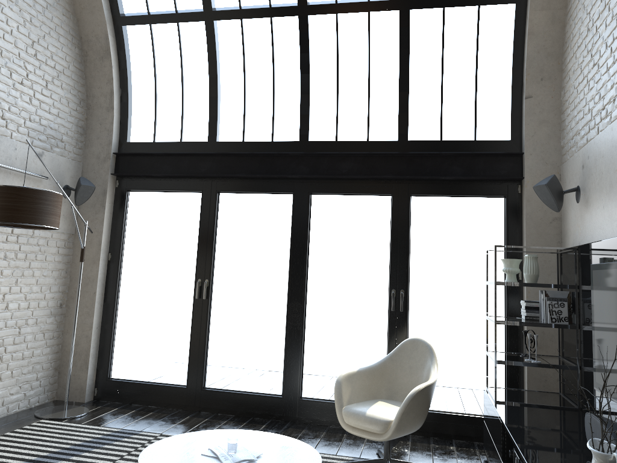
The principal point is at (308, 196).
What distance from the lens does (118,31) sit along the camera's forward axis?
5855 mm

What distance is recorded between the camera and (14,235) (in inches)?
195

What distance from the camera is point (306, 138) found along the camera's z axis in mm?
5533

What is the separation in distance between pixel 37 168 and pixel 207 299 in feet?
6.95

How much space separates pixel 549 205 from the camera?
14.2 ft

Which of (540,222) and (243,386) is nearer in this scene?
(540,222)

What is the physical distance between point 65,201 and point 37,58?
1470 millimetres

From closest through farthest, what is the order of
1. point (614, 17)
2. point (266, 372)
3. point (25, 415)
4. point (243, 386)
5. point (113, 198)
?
point (614, 17)
point (25, 415)
point (113, 198)
point (243, 386)
point (266, 372)

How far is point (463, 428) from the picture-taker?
482 centimetres

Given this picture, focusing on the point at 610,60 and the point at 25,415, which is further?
the point at 25,415

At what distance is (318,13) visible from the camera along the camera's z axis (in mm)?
5356

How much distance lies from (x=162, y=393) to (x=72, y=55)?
3.68 m

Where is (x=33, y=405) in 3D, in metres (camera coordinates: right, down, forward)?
(-2.70, 2.04, 5.23)

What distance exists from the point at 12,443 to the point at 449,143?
454 cm

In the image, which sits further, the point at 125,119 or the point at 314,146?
the point at 125,119

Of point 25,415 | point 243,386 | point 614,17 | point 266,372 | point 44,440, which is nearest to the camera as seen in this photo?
point 614,17

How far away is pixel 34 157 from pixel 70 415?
2.46 meters

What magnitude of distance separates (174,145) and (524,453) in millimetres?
4445

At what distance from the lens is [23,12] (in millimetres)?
4999

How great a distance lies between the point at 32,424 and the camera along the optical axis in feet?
15.2

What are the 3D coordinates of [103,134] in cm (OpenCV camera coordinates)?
(-227, -69, 591)

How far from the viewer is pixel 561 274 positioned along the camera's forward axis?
4.42m

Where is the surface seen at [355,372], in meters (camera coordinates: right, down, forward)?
(0.38, 1.41, 4.27)
